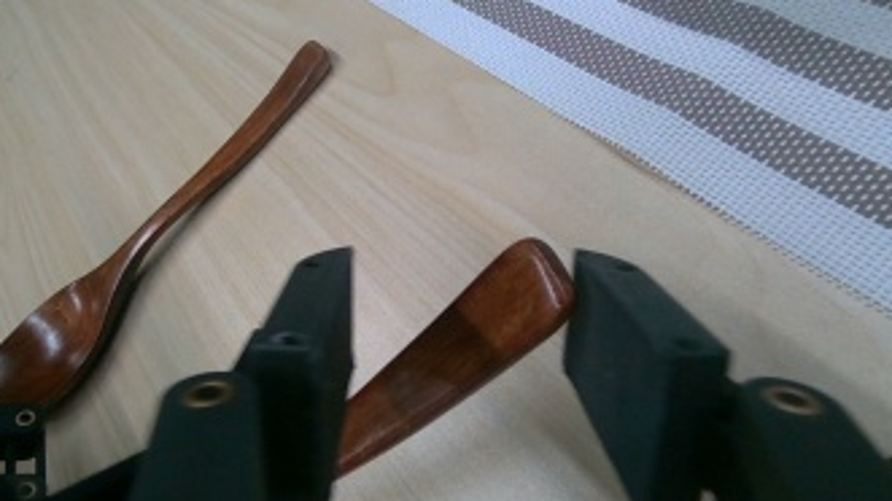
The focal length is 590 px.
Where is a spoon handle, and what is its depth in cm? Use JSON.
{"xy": [311, 65], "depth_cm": 21.0}
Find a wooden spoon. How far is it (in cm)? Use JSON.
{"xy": [41, 362], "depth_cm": 21.3}
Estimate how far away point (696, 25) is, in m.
0.154
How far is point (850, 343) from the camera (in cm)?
11.6
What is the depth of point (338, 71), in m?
0.212
